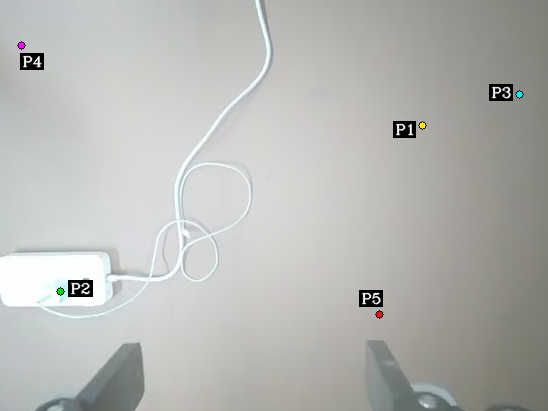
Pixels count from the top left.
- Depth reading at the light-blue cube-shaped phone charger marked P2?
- 62.0 centimeters
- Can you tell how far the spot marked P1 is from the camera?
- 59.8 centimeters
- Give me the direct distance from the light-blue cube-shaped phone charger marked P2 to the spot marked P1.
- 64.5 centimeters
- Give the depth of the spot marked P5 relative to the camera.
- 63.7 centimeters
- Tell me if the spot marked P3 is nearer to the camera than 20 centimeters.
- No
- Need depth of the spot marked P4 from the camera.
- 61.5 centimeters
